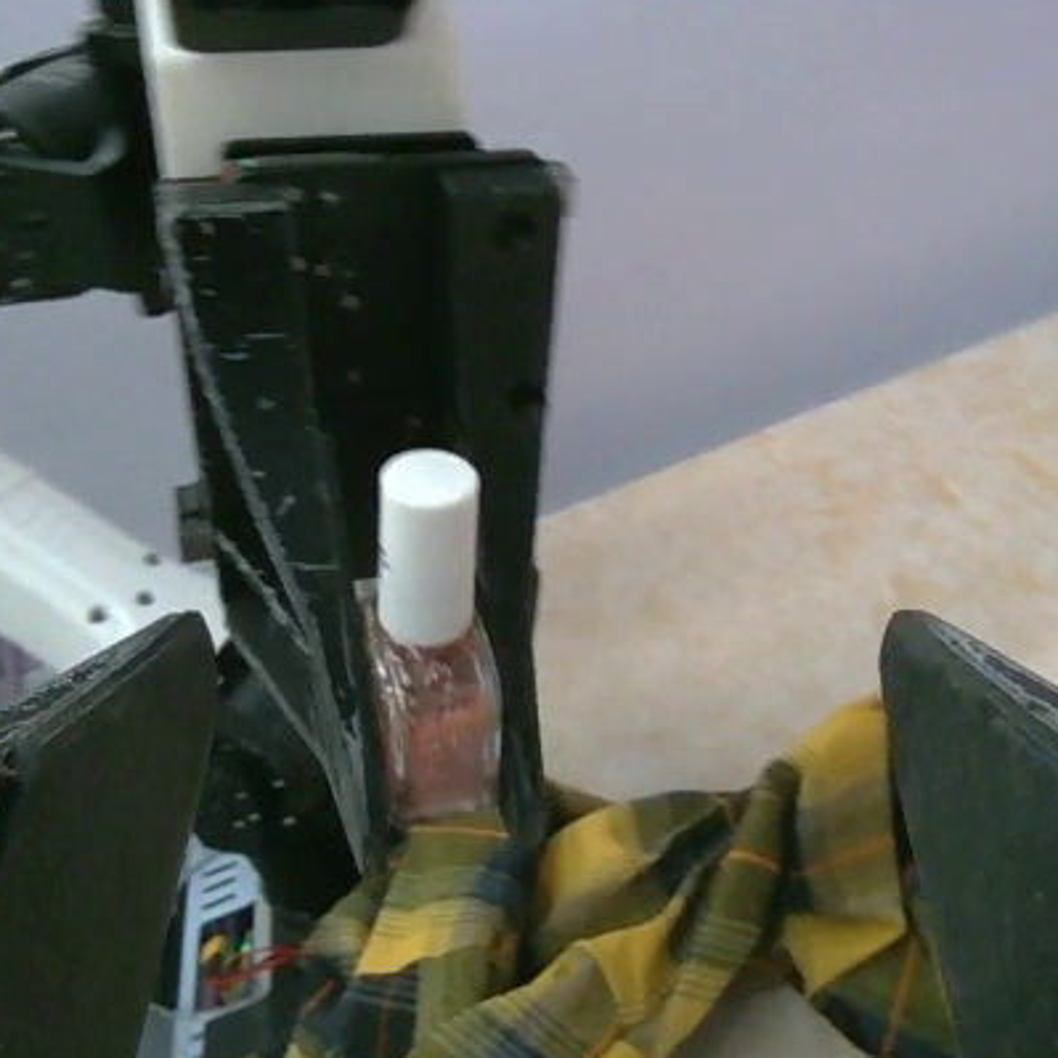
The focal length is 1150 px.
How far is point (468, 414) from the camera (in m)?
0.216
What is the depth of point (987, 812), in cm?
10.7
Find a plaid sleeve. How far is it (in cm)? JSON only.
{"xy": [521, 969], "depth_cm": 39.4}
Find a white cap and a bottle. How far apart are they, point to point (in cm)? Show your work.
White cap: pixel (428, 483), depth ≈ 18.4 cm
Bottle: pixel (436, 690), depth ≈ 19.7 cm
Gap across the image ≈ 3.6 cm
Depth gap = 19.7 - 18.4 = 1.3 cm
Distance = √(gap across the image² + depth gap²) = √(3.6² + 1.3²) = 3.8 cm
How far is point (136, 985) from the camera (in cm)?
11.7
